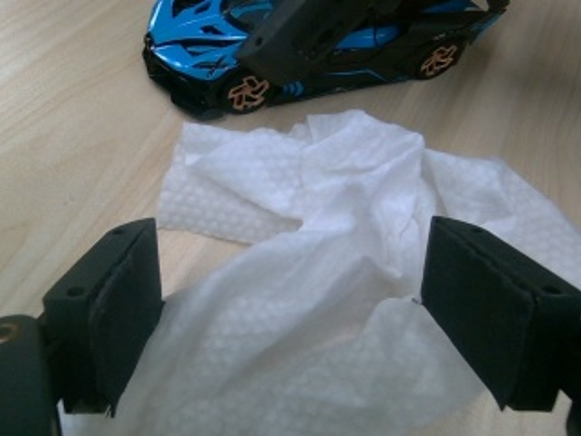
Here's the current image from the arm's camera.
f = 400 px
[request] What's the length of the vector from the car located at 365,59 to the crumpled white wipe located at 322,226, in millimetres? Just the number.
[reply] 82
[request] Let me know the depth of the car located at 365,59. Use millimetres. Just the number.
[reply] 160
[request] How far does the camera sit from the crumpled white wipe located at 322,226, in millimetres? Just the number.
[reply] 116
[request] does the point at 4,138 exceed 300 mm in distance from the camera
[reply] no
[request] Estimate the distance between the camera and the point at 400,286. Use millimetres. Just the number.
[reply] 112
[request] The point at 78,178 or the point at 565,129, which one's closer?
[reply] point at 78,178
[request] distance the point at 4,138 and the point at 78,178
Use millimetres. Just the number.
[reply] 33
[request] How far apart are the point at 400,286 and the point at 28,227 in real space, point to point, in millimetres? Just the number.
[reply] 116
